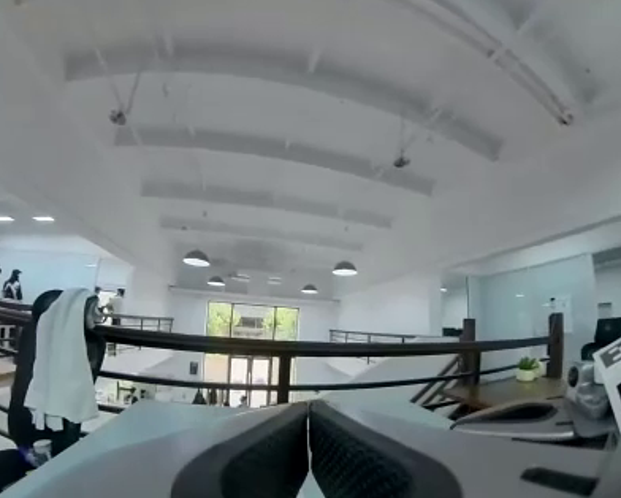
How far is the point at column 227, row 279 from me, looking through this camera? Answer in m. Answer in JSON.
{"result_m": 6.945}
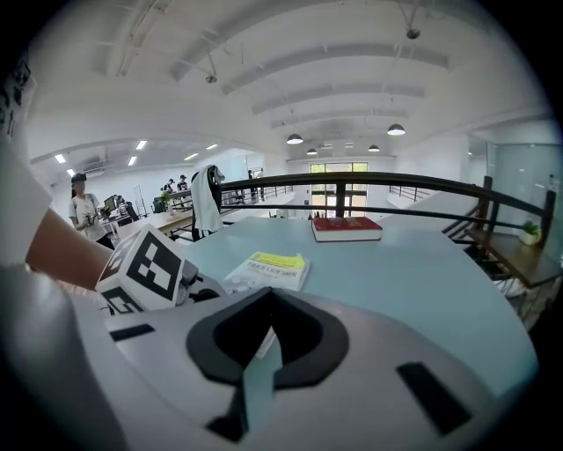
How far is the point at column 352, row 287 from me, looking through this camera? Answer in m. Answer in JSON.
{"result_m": 0.269}
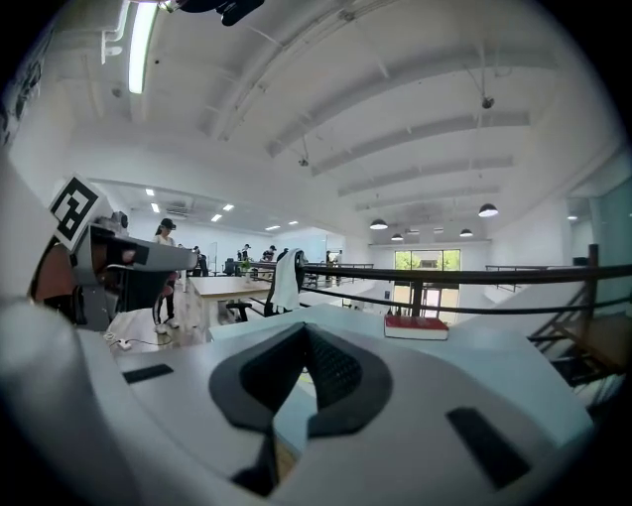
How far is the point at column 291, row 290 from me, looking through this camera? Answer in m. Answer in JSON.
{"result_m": 1.135}
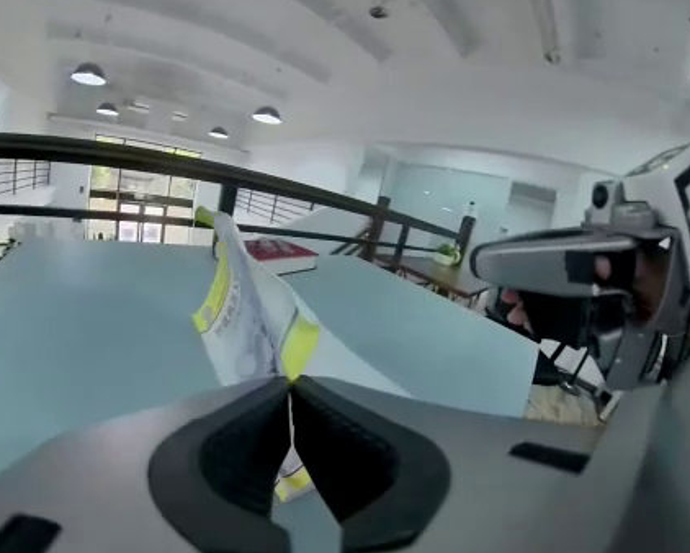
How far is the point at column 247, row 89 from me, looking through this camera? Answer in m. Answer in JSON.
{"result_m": 4.642}
